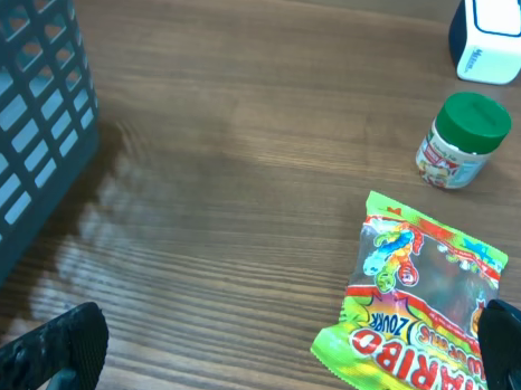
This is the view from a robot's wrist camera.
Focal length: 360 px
1. After a 0.13 m push forward along its pointing axis, is the end effector still shy of the grey basket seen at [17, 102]? Yes or no?
yes
2. Q: lateral offset of the grey basket from the end effector's fingertips.
left: 0.197 m
3. Tell me the sideways offset of the jar relative to the end effector.
right: 0.165 m
